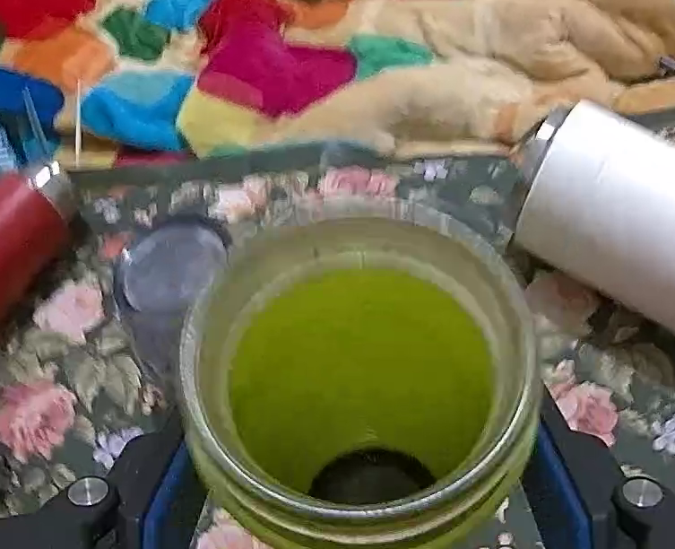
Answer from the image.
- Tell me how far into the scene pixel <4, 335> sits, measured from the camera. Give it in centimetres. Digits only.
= 29.2
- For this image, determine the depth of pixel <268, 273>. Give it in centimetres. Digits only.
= 9.4
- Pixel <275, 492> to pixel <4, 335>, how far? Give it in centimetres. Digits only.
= 29.2
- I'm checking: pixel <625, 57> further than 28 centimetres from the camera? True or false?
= true
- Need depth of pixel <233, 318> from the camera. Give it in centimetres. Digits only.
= 9.2
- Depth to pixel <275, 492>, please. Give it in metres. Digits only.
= 0.075
